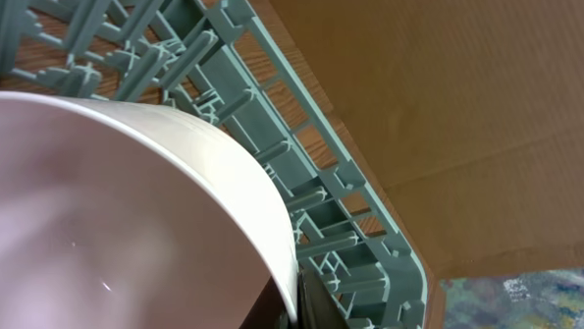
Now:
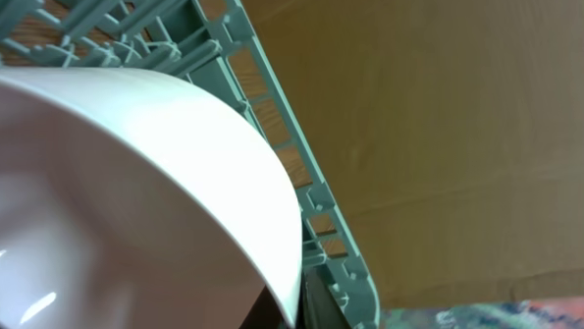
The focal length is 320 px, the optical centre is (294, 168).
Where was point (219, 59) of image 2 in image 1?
[224, 47]
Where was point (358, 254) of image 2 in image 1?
[398, 231]
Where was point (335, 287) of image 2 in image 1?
[377, 266]
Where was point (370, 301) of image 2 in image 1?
[416, 278]
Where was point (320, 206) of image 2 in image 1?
[350, 185]
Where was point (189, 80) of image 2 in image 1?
[200, 73]
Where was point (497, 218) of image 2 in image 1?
[569, 174]
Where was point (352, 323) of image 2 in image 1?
[398, 302]
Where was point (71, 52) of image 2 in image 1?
[70, 70]
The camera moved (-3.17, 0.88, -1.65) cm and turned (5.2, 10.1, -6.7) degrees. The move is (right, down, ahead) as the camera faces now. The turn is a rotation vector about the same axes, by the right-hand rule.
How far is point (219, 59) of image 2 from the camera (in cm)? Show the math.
Same point in image 1: (224, 47)
Lens distortion: small
Without the rotation = (224, 47) rotated by (-5.2, -10.1, 6.7) degrees = (179, 63)
Parallax in x = 179 - 219 = -40 px
Pixels from centre = 179 - 294 = -115 px
Depth = (focal length × move right - pixels from centre × move ahead) / parallax = (320 × (-3.17) - (-115) × (-1.65)) / (-40) = (-1014.4 - 189.75) / (-40) = -1204.15 / (-40) = 30.1 cm
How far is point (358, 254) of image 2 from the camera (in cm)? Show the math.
Same point in image 1: (398, 231)
Lens distortion: small
Without the rotation = (398, 231) rotated by (-5.2, -10.1, 6.7) degrees = (331, 267)
Parallax in x = 331 - 358 = -27 px
Pixels from centre = 331 - 294 = 37 px
Depth = (focal length × move right - pixels from centre × move ahead) / parallax = (320 × (-3.17) - 37 × (-1.65)) / (-27) = (-1014.4 - (-61.05)) / (-27) = -953.35 / (-27) = 35.3 cm
